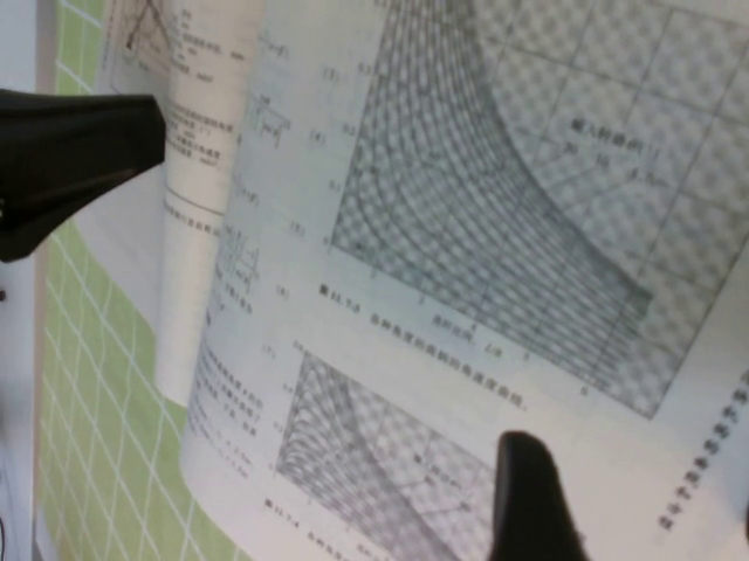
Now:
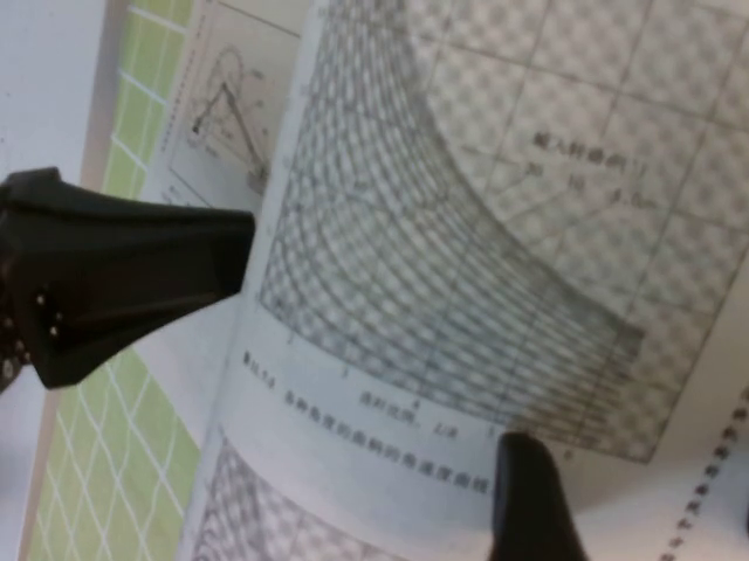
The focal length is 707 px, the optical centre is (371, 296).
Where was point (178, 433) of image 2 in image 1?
[139, 320]
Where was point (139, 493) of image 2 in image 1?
[117, 380]
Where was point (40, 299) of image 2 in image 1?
out of view
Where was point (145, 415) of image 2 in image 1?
[113, 311]
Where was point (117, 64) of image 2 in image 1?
out of view
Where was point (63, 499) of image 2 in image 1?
[60, 402]
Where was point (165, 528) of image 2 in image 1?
[139, 404]
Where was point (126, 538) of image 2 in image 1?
[111, 420]
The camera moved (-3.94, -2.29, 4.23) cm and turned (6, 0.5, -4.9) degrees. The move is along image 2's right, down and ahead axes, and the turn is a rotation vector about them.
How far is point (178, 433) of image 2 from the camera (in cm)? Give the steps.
Same point in image 1: (139, 320)
Lens distortion: small
Corrected for the turn = (139, 320) rotated by (-6, -0.5, 4.9) degrees = (126, 374)
Shift in y = 374 - 433 = -59 px
Pixels from centre = 374 - 296 = 78 px
Depth = (focal length × move down - pixels from centre × move ahead) / shift = (707 × (-2.29) - 78 × 4.23) / (-59) = (-1619.03 - 329.94) / (-59) = -1948.97 / (-59) = 33.0 cm
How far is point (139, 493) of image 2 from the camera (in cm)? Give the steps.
Same point in image 1: (117, 380)
Lens distortion: small
Corrected for the turn = (117, 380) rotated by (-6, -0.5, 4.9) degrees = (96, 434)
Shift in y = 434 - 493 = -59 px
Pixels from centre = 434 - 296 = 138 px
Depth = (focal length × move down - pixels from centre × move ahead) / shift = (707 × (-2.29) - 138 × 4.23) / (-59) = (-1619.03 - 583.74) / (-59) = -2202.77 / (-59) = 37.3 cm
